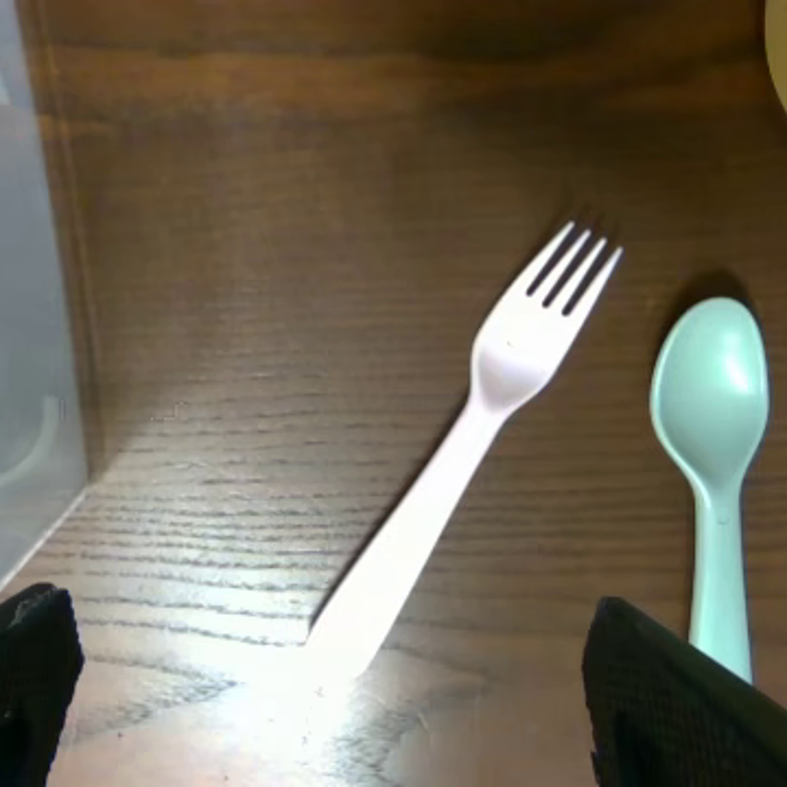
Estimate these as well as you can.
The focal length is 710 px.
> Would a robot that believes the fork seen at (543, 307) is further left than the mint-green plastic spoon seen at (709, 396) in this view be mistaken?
No
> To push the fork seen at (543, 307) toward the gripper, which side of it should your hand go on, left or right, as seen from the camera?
Right
